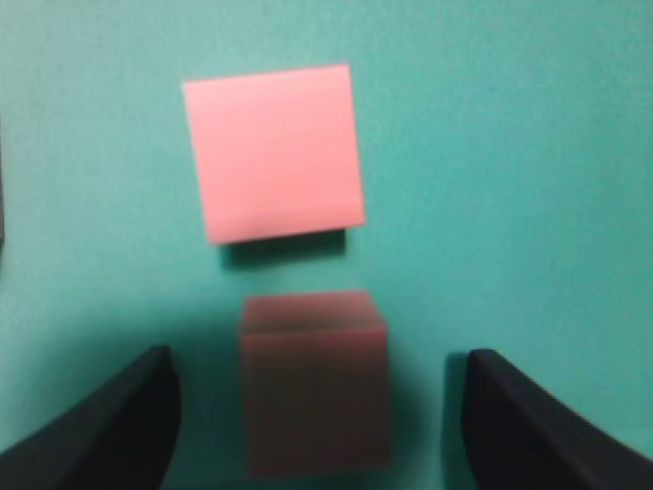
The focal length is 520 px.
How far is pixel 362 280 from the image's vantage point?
132 millimetres

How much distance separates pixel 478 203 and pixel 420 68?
0.036m

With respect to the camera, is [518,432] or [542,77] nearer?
[518,432]

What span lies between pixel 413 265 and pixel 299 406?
4.7 cm

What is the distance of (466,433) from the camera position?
0.383ft

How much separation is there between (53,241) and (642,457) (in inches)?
4.84

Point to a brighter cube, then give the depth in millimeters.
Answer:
(273,152), 96 millimeters

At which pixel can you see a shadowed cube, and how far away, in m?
[316, 381], 0.104 m

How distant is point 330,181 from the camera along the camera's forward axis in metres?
0.097

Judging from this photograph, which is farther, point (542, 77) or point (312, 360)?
point (542, 77)

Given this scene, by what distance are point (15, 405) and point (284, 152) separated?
94 mm

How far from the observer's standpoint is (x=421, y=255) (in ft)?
0.435

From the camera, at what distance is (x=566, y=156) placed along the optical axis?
0.434 ft

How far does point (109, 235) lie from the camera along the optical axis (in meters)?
0.124

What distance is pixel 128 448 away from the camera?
0.299ft

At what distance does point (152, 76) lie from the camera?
0.392 feet

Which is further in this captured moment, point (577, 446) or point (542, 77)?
point (542, 77)

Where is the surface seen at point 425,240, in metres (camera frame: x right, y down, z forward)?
(0.025, -0.001, 0.132)

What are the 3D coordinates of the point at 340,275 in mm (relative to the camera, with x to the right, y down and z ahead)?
(3, 7, 131)
